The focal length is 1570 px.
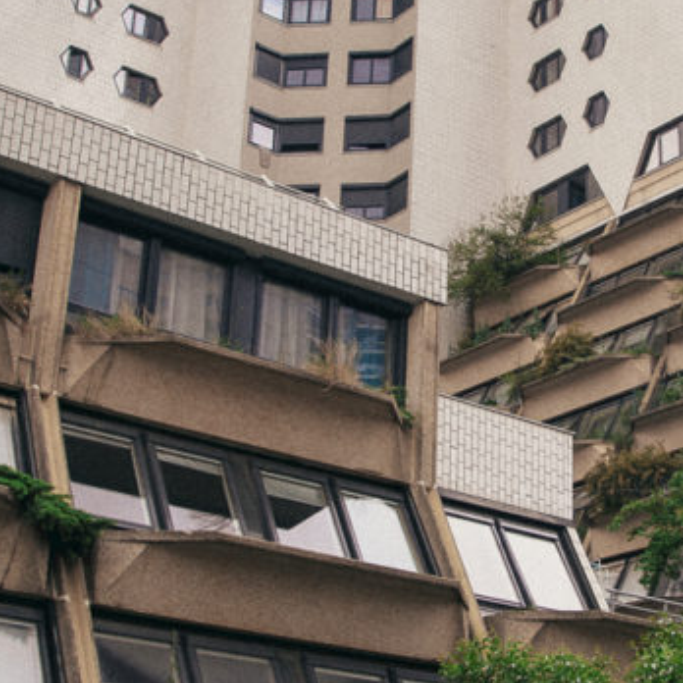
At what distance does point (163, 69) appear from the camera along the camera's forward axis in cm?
6520

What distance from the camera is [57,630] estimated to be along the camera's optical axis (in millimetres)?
17492

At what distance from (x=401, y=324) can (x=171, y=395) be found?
4.94 metres

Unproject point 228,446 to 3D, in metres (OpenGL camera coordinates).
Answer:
(-1.49, -1.38, -20.76)

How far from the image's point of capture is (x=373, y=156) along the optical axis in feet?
207

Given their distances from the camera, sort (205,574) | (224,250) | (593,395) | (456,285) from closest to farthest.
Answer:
1. (205,574)
2. (224,250)
3. (593,395)
4. (456,285)

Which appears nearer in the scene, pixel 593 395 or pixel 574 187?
pixel 593 395

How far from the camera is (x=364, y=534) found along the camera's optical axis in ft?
69.7

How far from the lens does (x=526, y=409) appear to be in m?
49.4

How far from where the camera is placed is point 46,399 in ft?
63.2

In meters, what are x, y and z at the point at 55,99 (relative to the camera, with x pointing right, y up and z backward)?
(-10.74, 9.13, -59.36)

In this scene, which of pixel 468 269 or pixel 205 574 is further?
pixel 468 269

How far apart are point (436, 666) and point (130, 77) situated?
46.7 m

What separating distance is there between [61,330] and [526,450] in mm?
8309

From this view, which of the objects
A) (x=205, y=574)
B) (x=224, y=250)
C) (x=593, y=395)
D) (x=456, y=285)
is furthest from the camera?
(x=456, y=285)

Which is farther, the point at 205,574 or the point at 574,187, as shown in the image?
the point at 574,187

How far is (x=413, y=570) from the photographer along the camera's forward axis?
21.3 meters

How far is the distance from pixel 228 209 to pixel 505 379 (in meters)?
30.7

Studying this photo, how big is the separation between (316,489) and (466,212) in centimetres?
4082

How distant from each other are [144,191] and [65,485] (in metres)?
4.64

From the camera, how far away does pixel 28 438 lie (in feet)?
62.1

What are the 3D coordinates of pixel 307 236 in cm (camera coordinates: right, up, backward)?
(-49, 152, -2271)

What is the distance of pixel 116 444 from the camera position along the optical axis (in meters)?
19.7
